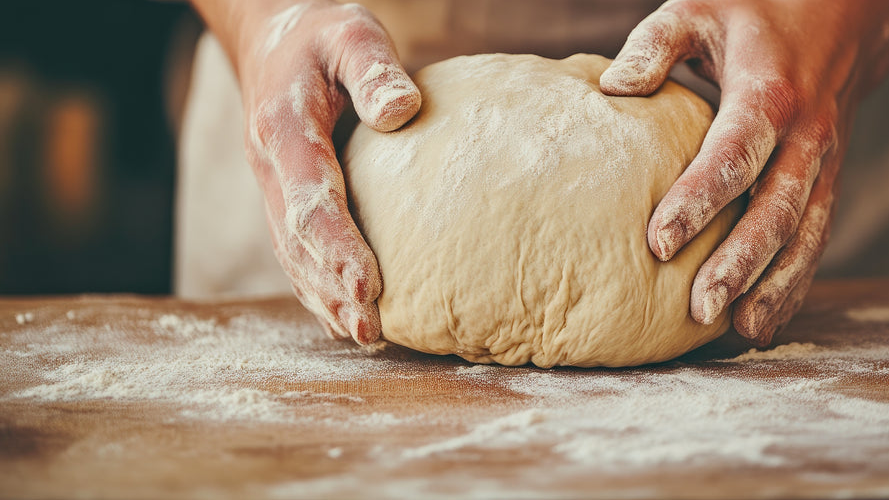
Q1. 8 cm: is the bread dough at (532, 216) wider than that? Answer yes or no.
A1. Yes

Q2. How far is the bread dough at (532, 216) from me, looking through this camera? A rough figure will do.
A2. 64 cm

